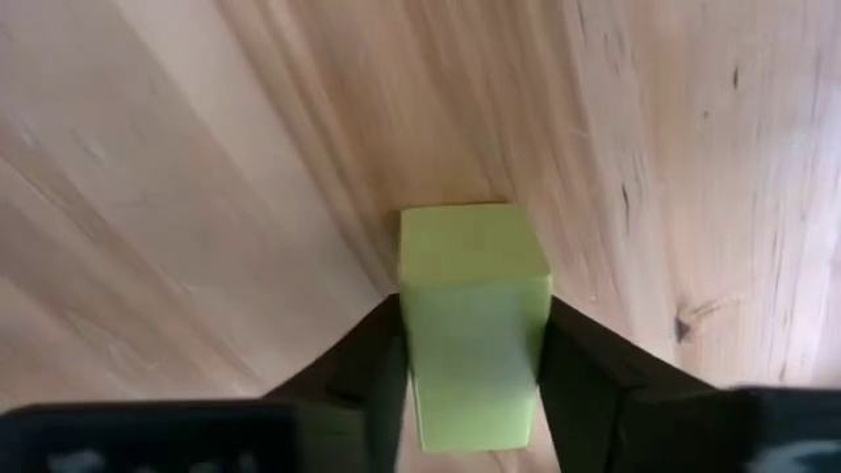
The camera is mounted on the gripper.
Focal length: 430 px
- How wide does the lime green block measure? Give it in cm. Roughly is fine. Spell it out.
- Three centimetres
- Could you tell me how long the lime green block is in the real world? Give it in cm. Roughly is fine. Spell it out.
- Six centimetres
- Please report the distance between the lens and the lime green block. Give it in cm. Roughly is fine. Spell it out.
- Eight centimetres
